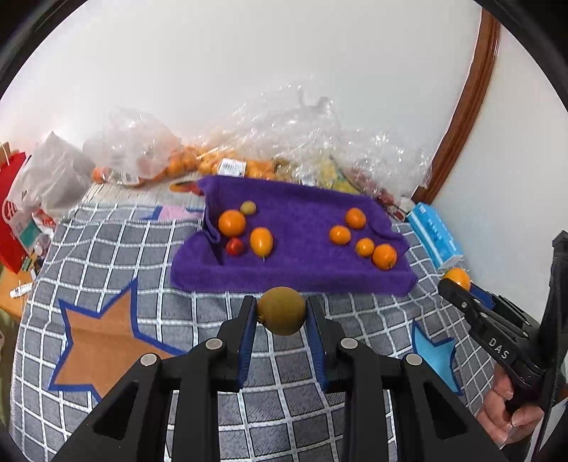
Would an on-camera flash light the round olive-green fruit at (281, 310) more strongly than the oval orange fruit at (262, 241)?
Yes
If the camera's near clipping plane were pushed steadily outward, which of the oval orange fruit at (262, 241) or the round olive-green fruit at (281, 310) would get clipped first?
The round olive-green fruit
